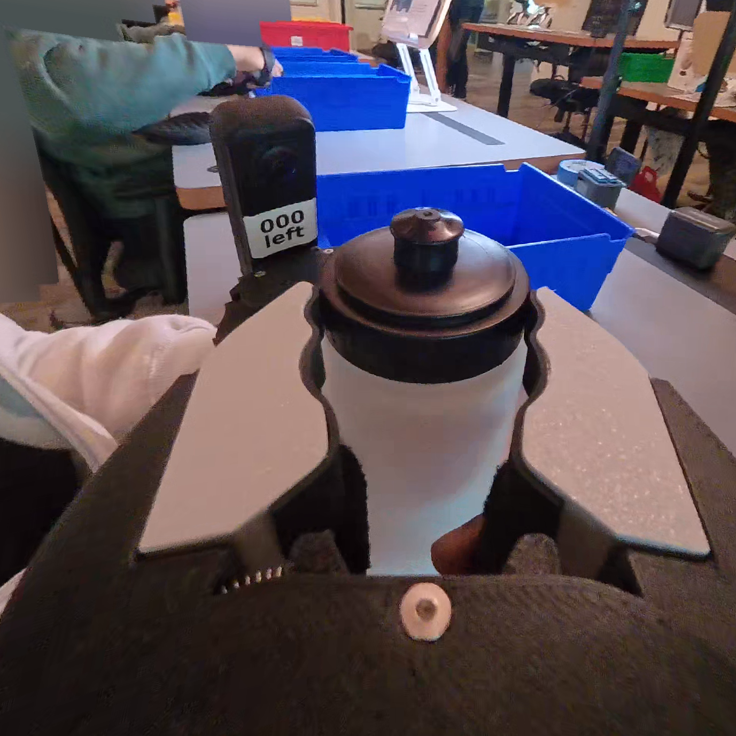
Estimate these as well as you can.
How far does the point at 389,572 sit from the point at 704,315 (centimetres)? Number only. 45.1
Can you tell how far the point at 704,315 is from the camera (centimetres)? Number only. 44.0
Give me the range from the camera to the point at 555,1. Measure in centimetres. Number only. 211.3
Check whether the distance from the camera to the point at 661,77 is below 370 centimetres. yes
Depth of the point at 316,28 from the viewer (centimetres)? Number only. 153.8
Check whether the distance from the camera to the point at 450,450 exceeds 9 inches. no
